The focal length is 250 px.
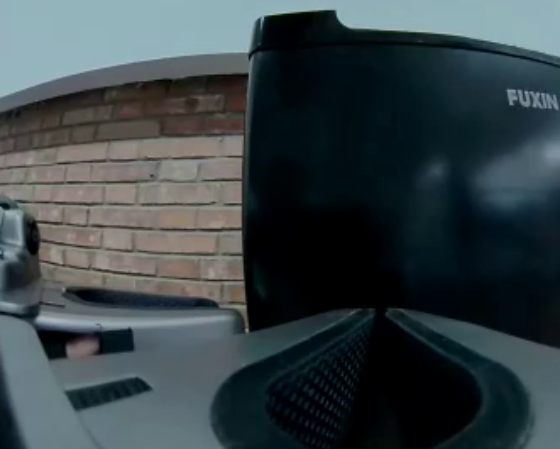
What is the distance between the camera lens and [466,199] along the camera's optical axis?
127 mm

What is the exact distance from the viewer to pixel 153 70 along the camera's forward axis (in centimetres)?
58.8

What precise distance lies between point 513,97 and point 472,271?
130 millimetres

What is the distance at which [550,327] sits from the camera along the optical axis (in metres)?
0.11

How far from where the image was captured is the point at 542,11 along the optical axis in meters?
0.34

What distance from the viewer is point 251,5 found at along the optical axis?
501mm

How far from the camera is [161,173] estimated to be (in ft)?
2.25

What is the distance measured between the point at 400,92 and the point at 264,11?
0.55 m

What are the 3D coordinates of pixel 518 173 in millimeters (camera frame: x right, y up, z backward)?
(153, 30, -117)

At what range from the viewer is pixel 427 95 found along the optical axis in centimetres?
13.1

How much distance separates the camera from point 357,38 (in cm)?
13.9

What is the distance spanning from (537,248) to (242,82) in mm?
712

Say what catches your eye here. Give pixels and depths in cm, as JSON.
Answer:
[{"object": "door panel", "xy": [444, 183], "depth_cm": 13.0}]

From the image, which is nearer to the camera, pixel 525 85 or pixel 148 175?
pixel 525 85

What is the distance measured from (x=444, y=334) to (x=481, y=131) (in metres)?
0.13

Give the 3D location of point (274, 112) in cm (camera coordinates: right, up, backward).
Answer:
(-0.6, 6.9, -15.6)

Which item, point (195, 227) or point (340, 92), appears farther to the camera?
point (195, 227)
